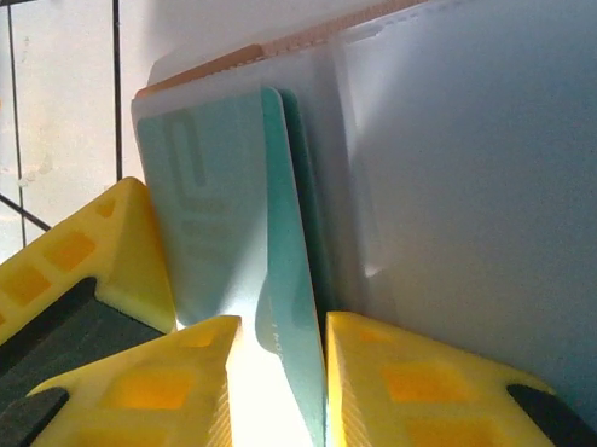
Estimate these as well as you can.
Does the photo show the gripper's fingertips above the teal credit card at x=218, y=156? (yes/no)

No

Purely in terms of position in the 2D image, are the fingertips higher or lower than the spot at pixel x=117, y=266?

Lower

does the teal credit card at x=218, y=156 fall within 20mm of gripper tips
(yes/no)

No

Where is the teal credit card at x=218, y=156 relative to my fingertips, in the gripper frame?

14mm left, 28mm up, 25mm forward

